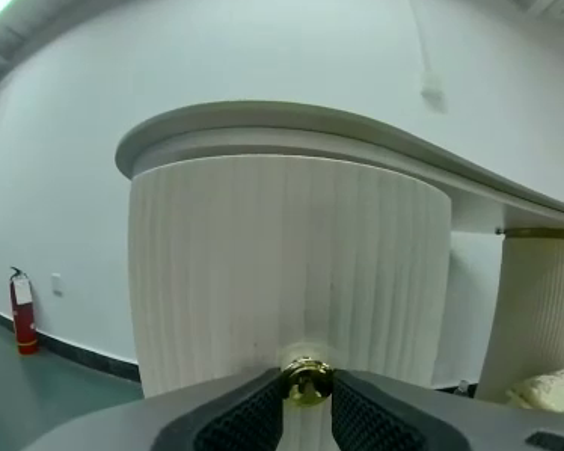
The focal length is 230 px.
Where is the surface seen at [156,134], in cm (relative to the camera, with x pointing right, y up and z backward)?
(-11.5, 8.5, -19.6)

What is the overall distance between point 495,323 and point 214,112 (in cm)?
77.8

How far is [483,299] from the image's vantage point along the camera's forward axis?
0.66 metres

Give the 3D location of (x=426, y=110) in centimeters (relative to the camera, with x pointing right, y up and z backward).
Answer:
(55.1, 47.3, -76.9)

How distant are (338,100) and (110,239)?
3.483 ft

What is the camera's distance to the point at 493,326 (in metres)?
0.44

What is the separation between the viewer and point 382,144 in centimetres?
19.1

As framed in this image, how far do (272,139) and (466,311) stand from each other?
934 mm

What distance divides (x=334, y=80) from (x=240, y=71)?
371 mm

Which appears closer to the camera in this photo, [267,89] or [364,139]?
[364,139]

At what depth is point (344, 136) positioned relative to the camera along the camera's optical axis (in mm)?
186

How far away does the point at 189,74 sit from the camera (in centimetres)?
88.7

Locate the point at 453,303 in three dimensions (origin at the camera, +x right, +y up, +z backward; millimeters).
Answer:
(633, -274, -672)

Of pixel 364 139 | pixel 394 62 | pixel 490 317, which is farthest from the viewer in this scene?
pixel 394 62

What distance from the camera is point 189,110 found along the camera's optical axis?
0.17m

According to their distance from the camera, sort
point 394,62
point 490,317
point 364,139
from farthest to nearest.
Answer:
1. point 394,62
2. point 490,317
3. point 364,139

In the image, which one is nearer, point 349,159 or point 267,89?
point 349,159

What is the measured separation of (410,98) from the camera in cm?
78.0

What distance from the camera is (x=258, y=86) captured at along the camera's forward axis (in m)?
0.84

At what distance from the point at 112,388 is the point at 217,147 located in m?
1.18

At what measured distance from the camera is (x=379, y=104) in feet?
2.59

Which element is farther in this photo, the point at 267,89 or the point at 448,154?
the point at 267,89

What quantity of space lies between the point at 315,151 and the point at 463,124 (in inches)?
38.32
